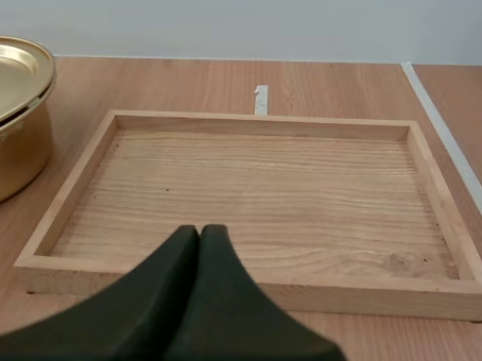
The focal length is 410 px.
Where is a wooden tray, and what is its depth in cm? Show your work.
Position in the image: (338, 211)
Endpoints: (55, 199), (463, 222)
Size in pixels = √((463 - 55)² + (222 - 199)²) = 409 px
Actual size ≈ 26.0 cm
Depth = focal length · actual size / size in pixels = 410 · 26.0 / 409 = 26.1 cm
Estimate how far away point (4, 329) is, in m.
0.22
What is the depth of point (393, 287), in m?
0.21
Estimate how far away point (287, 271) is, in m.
0.24
